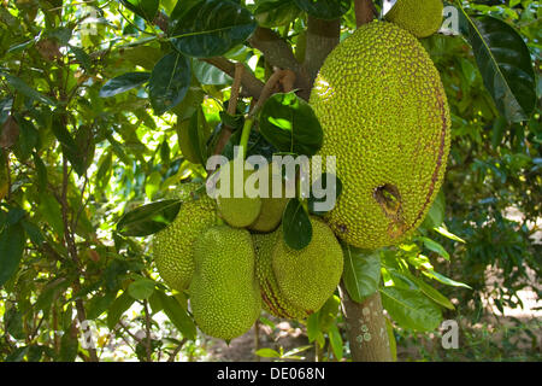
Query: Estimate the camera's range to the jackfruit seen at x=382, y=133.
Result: 1.36 m
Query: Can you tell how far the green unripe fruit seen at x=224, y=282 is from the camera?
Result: 1.48 m
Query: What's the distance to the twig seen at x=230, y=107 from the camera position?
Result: 1.53 m
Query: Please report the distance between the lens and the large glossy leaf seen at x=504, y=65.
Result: 1.40 m
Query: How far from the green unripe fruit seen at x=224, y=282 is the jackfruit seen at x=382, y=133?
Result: 0.38 m
